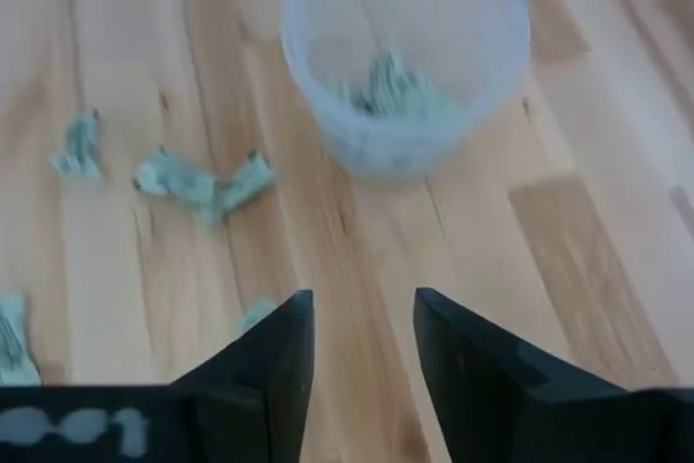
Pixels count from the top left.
Ignoring sideways offset, the pale green sachet located at [12, 371] is ahead of the fingertips along the tool axis by 3 inches.
The lateral move that lines the hand up with the pale green sachet located at [12, 371] is 7 inches left.
On the wrist cam picture, the pale green sachet located at [12, 371] is away from where the fingers aim, vertically, by 3 inches down.
